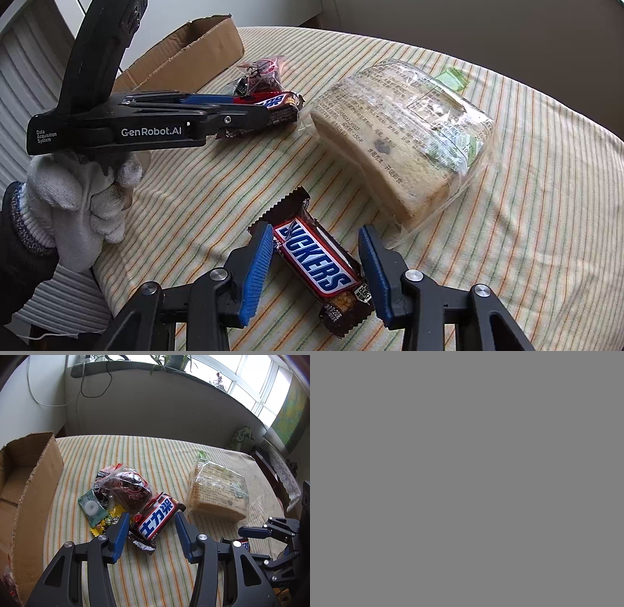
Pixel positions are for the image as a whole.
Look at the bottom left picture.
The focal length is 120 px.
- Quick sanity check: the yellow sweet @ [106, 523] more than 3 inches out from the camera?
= yes
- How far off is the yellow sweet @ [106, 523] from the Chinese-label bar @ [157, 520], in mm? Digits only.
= 56
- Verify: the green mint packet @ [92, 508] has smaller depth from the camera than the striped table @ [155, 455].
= yes
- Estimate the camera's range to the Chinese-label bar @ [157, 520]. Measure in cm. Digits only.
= 12.2
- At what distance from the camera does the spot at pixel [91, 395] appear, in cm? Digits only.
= 38.9
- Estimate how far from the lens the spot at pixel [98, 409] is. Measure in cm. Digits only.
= 45.9
